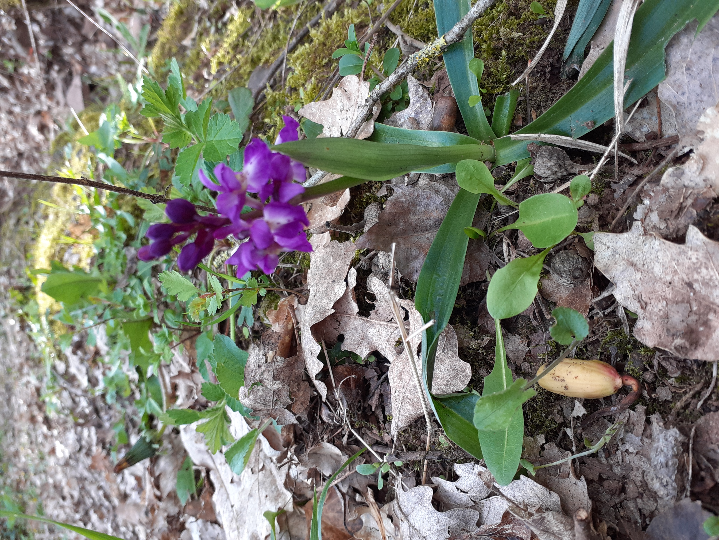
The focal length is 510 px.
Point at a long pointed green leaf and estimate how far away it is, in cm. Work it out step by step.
Position in the image: (375, 157)
Edge pixels: (272, 148), (490, 157)
Apparent size = sqrt((490 - 272)^2 + (157 - 148)^2) = 218 px
True size: about 6.4 cm
Depth = focal length * true size / apparent size = 510 * 6.4 / 218 = 15.0 cm
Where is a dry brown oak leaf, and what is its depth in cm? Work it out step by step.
Position in the image: (385, 345)
Edge pixels: (339, 299), (450, 392)
Apparent size = sqrt((450 - 339)^2 + (392 - 299)^2) = 145 px
True size: about 5.3 cm
Depth = focal length * true size / apparent size = 510 * 5.3 / 145 = 18.6 cm
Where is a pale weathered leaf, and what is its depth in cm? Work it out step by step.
Position in the image: (323, 298)
Edge pixels: (310, 379), (334, 240)
Apparent size = sqrt((334 - 310)^2 + (379 - 240)^2) = 141 px
True size: about 5.5 cm
Depth = focal length * true size / apparent size = 510 * 5.5 / 141 = 19.9 cm
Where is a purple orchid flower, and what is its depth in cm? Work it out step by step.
Position in the image: (231, 205)
Edge pixels: (144, 260), (305, 173)
Apparent size = sqrt((305 - 144)^2 + (260 - 173)^2) = 183 px
True size: about 4.7 cm
Depth = focal length * true size / apparent size = 510 * 4.7 / 183 = 13.1 cm
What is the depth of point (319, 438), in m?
0.21
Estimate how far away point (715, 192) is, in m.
0.14
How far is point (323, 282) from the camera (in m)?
0.20
